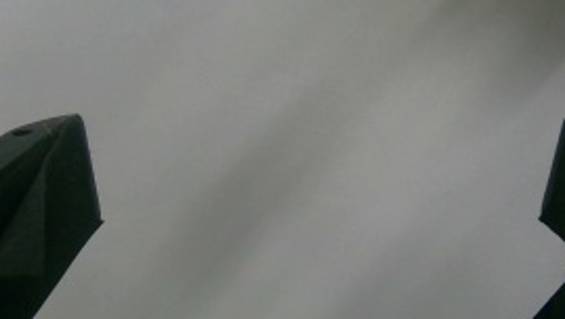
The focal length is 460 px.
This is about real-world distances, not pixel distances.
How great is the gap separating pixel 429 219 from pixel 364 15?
0.091m

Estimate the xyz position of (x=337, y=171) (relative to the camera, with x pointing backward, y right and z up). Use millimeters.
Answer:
(-192, 23, -5)

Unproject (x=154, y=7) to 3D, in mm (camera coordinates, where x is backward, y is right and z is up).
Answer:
(-183, -51, 61)

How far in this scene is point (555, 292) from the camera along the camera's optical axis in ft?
0.667

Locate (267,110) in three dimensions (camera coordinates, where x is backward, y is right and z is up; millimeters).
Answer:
(-188, -6, 20)

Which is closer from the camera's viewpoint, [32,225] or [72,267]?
[32,225]

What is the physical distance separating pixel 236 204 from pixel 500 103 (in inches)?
4.77

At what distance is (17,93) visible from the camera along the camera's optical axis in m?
0.184

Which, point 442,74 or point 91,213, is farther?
point 442,74

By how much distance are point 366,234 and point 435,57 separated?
80 mm

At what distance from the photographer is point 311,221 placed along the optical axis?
193 millimetres

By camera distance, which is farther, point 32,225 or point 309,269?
point 309,269

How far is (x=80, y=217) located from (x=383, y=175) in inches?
5.26

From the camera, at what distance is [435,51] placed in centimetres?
18.9

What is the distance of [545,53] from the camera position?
0.191 metres

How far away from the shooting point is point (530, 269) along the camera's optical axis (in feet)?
0.653

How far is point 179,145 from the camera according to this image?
188mm

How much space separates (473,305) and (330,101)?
4.37 inches

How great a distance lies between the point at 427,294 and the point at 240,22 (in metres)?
0.142

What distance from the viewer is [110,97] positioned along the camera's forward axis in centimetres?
18.5

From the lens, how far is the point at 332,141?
0.191m
